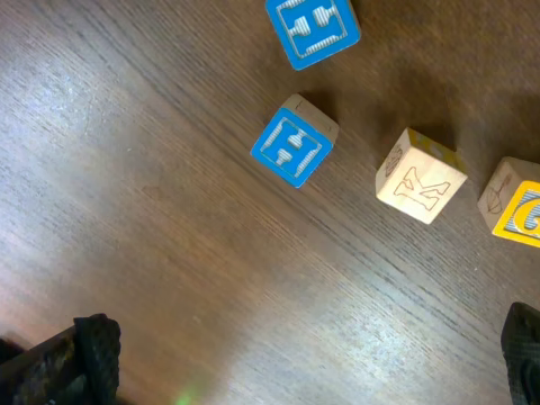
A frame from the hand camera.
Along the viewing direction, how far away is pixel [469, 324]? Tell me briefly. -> From the viewpoint of this photo, pixel [469, 324] is 9.0 inches away.
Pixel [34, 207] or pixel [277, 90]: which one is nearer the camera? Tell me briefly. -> Comparing how far pixel [34, 207] and pixel [277, 90] are from the camera, the nearer is pixel [277, 90].
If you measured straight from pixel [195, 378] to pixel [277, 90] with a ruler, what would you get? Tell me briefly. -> The segment joining pixel [195, 378] and pixel [277, 90] has a length of 10.5 inches.
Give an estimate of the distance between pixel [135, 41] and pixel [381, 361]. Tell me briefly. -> distance from pixel [135, 41] to pixel [381, 361] is roughly 10.3 inches
